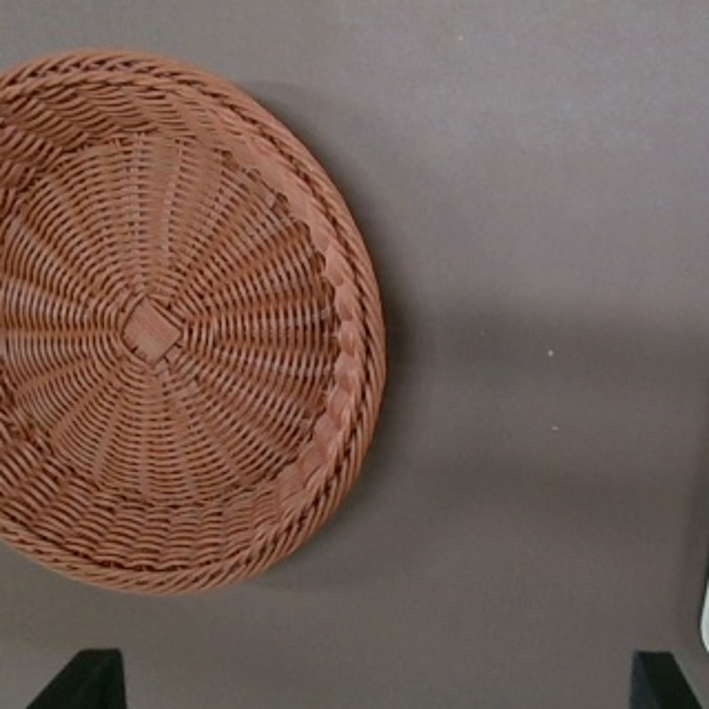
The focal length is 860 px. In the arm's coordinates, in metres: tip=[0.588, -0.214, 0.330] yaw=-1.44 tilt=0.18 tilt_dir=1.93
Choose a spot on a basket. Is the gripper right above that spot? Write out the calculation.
Basket: pixel (129, 322)
Going straight down, the gripper lands at: (526, 361)
Gap right in the image ~ -0.228 m
Gap up in the image ~ 0.023 m
Image right, in the arm's axes = (cos(yaw), sin(yaw)) = (cos(-1.44), sin(-1.44)) = (0.130, -0.991)
Image up, in the arm's axes = (-sin(yaw), cos(yaw)) = (0.991, 0.130)
Move = gap right * image right + gap up * image up = -0.228 * (0.130, -0.991) + 0.023 * (0.991, 0.130) = (-0.007, 0.229) m
Goal = tip + move = (0.588, -0.214) + (-0.007, 0.229) = (0.581, 0.015) m
Length of the move = sqrt((-0.007)**2 + 0.229**2) = 0.229 m
Lined up (within 0.02 m)? 0.229 >= 0.02, so no
